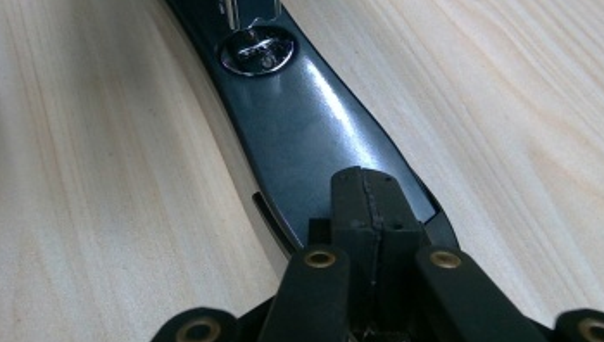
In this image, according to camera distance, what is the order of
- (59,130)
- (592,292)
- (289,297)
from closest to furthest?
(289,297)
(592,292)
(59,130)

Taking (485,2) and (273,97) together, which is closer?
(273,97)

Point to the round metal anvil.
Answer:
[257, 52]

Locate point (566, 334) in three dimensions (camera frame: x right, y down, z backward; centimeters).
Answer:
(4.0, 2.4, -5.3)

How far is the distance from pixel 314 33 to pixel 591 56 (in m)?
0.126

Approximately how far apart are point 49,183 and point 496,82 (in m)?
0.177

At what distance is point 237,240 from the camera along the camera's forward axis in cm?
12.8

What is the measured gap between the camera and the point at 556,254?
0.125 metres

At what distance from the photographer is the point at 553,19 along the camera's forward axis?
6.70 inches

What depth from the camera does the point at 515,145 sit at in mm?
143

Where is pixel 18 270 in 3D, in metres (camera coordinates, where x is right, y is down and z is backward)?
(-0.090, 0.032, -0.124)

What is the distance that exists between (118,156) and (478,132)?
137 millimetres

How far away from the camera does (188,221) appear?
0.131 metres

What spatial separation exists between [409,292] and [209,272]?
0.071 meters

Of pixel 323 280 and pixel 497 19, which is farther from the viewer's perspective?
pixel 497 19

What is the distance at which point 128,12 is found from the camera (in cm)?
16.9

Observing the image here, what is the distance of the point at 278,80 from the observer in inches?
5.58

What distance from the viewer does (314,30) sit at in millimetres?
166
